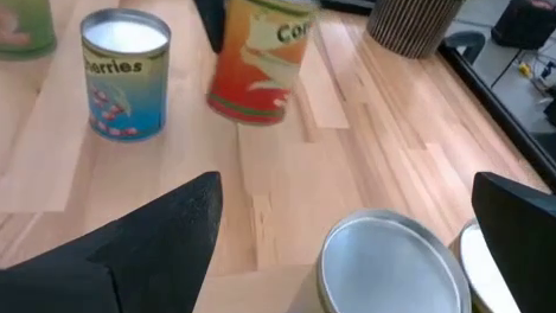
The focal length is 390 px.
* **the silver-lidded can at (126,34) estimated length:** 114 mm.
